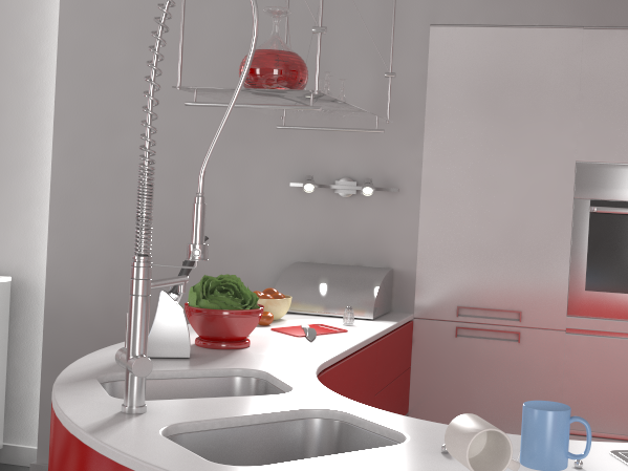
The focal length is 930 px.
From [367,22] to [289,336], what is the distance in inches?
56.2

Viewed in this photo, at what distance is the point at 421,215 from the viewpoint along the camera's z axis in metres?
3.68

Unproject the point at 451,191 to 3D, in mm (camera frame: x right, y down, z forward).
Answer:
(543, -174, 3644)

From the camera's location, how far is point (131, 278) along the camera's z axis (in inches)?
74.0

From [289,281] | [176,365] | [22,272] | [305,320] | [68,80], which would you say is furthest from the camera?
[22,272]

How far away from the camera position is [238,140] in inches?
154

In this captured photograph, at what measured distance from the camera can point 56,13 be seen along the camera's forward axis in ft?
14.4

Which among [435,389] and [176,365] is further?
[435,389]

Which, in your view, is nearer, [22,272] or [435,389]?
[435,389]

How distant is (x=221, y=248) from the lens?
394cm

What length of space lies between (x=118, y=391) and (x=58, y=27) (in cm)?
259

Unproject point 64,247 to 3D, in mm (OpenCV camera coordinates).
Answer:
(-1081, 49, 4167)

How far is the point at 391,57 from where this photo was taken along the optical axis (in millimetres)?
3507

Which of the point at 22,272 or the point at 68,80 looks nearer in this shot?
the point at 68,80

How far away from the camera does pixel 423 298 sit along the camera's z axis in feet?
12.1

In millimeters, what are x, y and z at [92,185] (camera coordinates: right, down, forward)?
(-952, -219, 4120)

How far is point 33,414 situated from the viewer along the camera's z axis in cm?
448

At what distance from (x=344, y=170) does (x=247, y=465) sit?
6.63 feet

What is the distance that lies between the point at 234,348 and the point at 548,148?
5.11 ft

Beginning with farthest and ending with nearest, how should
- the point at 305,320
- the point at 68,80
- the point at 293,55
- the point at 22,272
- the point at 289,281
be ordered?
the point at 22,272 → the point at 68,80 → the point at 289,281 → the point at 305,320 → the point at 293,55

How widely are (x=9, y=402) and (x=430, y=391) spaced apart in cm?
206

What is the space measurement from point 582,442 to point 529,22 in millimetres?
2164

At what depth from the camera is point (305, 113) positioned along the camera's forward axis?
3.40m
